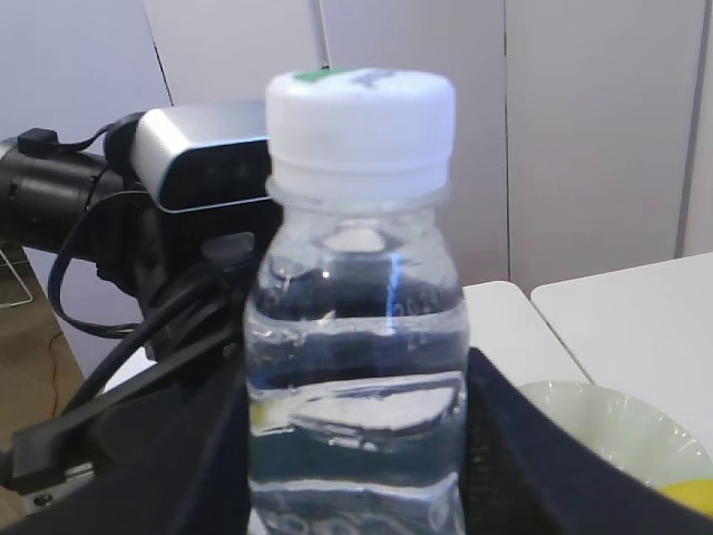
Now determine: the spot at pixel (x=623, y=97) or the spot at pixel (x=203, y=421), which is farther from the camera? -> the spot at pixel (x=623, y=97)
Compare the depth of the spot at pixel (x=562, y=497) and the spot at pixel (x=127, y=33). Which is farther? -> the spot at pixel (x=127, y=33)
From the camera's point of view, which is nearer: the spot at pixel (x=663, y=35) or the spot at pixel (x=157, y=460)? -> the spot at pixel (x=157, y=460)
Kindly provide the distance between the spot at pixel (x=562, y=497) and the spot at pixel (x=127, y=33). -> around 1.303 metres
Next, the distance between the spot at pixel (x=198, y=232) and the spot at pixel (x=623, y=97). -> around 1.278 metres
